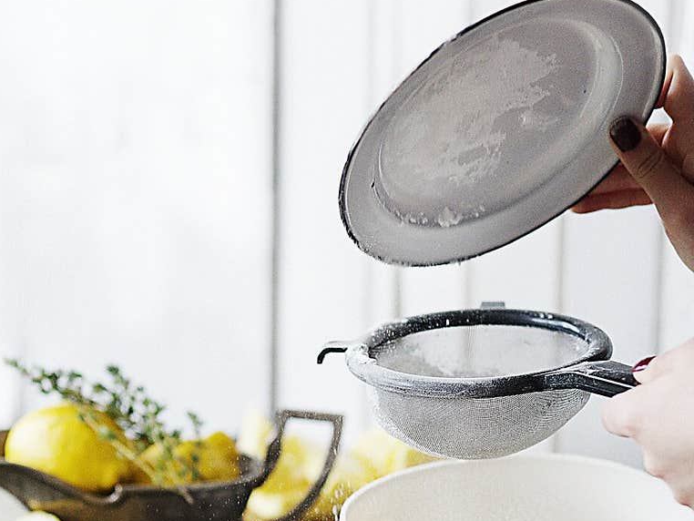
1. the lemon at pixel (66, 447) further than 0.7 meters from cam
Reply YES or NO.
YES
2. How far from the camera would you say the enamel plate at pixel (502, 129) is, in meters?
1.04 meters
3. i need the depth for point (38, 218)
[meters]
1.67 meters
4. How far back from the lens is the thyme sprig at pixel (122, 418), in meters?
1.31 meters
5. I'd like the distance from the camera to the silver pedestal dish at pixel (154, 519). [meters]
1.26 meters
